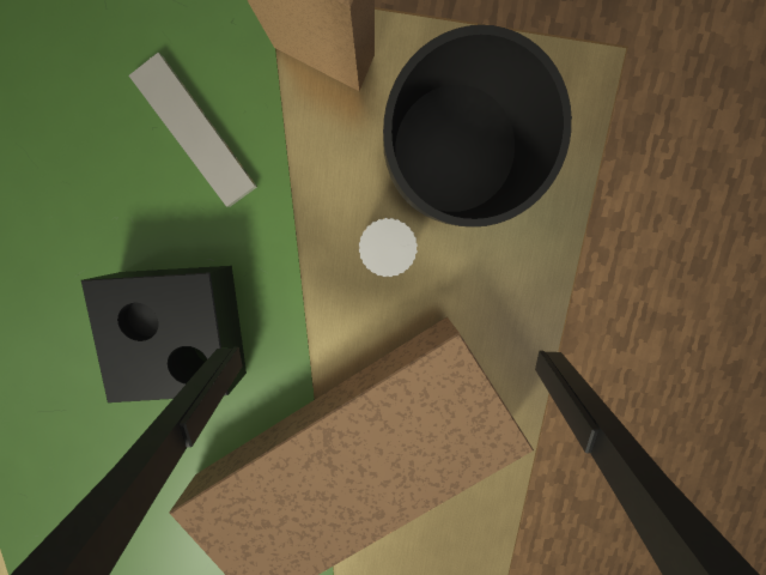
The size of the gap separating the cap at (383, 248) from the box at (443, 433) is 0.04 m.
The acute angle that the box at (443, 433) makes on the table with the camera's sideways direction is 33 degrees.
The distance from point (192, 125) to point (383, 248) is 0.11 m.
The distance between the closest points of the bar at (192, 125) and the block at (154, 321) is 0.03 m.
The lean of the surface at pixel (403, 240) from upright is 90 degrees.
